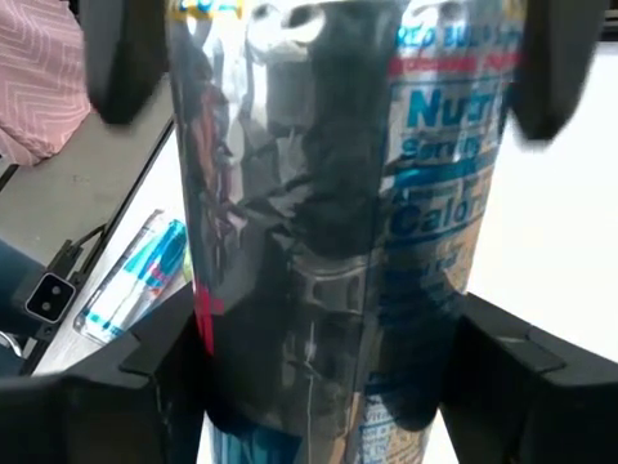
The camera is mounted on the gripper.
The spot at (567, 188) and the spot at (45, 181): which of them is farther from the lens?
=> the spot at (45, 181)
What's the depth to the spot at (104, 248) in inches? Round it.
=> approx. 18 inches
Which of these is closer to the viewer: the spot at (468, 304) or the spot at (171, 262)?
=> the spot at (468, 304)
What's the range from the camera to the spot at (390, 348) in inches? Round it.
=> approx. 3 inches
what depth is the spot at (547, 284) at
In inches, please. Round it.
=> approx. 14 inches
how far apart the spot at (567, 188) and the spot at (171, 262)
In inches, please. Round it.
=> approx. 14 inches
